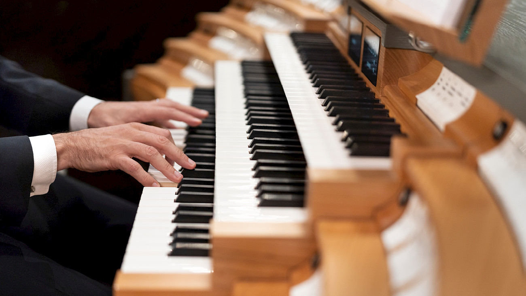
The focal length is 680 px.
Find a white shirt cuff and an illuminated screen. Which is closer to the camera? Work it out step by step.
White shirt cuff: pixel (43, 164), depth ≈ 94.2 cm
Illuminated screen: pixel (370, 55), depth ≈ 110.8 cm
Depths: 94.2 < 110.8
Closer to the camera: white shirt cuff
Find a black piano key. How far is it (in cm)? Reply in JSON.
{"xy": [367, 125], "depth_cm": 91.6}
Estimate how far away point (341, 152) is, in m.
0.858
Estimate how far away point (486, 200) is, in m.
0.754
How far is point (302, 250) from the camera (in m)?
0.817
